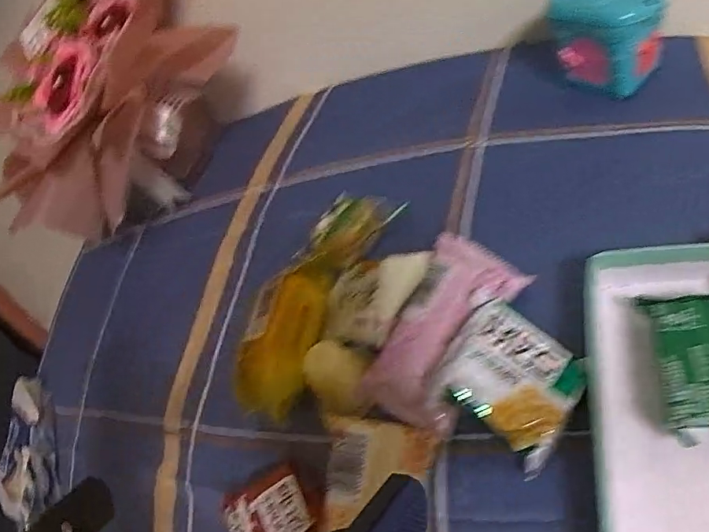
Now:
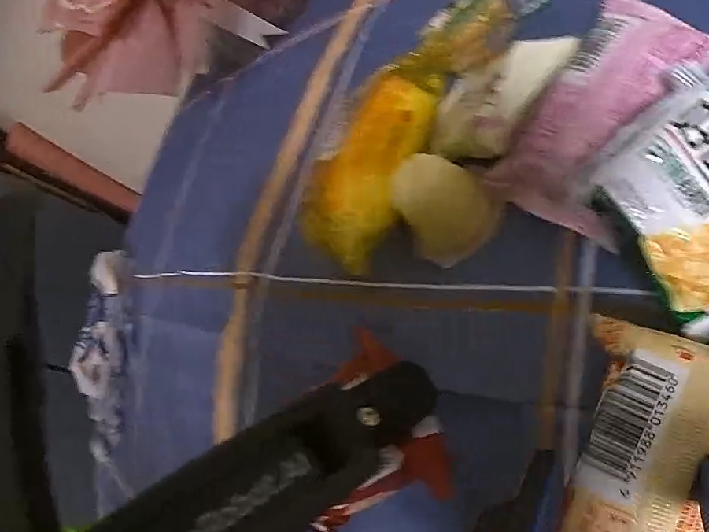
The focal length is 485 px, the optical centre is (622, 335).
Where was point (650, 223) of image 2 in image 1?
[480, 399]
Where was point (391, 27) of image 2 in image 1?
[285, 216]
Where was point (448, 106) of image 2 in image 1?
[335, 297]
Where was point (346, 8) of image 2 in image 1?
[244, 185]
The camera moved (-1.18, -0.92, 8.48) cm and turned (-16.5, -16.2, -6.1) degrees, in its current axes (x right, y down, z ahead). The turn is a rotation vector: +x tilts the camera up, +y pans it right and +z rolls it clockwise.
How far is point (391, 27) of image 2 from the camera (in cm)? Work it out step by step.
Match in image 1: (285, 216)
Lens distortion: too large to triangulate
Depth by eye: about 25.2 cm
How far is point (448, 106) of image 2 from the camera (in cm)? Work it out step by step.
Match in image 1: (335, 297)
Lens distortion: too large to triangulate
Depth by eye: about 19.6 cm
